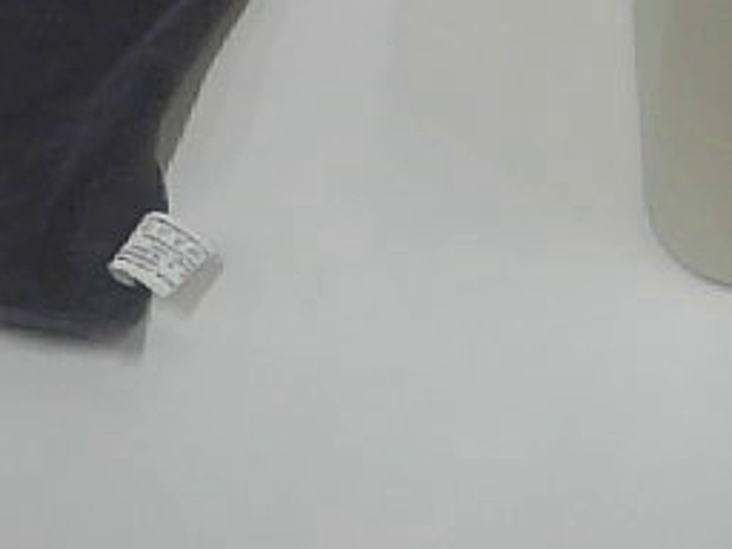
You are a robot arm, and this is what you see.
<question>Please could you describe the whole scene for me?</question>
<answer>The photo shows a pale, plain surface with something dark lying at the left, which has a small white printed label at its edge. At the upper right, part of a smooth beige-grey object with a rounded end comes into view. The picture is rather blurry, and most of the surface is empty.</answer>
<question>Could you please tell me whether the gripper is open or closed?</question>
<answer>Can't tell from this photo.</answer>
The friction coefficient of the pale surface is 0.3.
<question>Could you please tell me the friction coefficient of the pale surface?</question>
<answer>The friction coefficient of the pale surface is 0.3.</answer>
<question>Give me the depth of the tag near (167, 261). No need to be exact.</question>
<answer>around 43 cm</answer>
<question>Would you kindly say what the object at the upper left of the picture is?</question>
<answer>It looks like a piece of dark fabric, though only part of it is in view.</answer>
<question>what is distance of point (330, 181) to the camera
No need to be exact.</question>
<answer>around 46 cm</answer>
